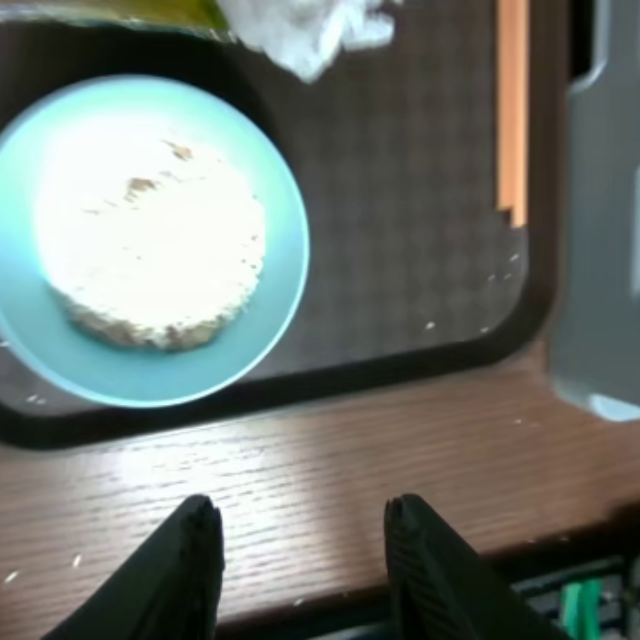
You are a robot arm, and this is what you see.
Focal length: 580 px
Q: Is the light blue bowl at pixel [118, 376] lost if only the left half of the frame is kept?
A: no
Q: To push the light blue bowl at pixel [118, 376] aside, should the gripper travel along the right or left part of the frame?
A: left
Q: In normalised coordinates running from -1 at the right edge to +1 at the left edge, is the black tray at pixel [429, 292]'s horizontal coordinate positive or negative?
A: negative
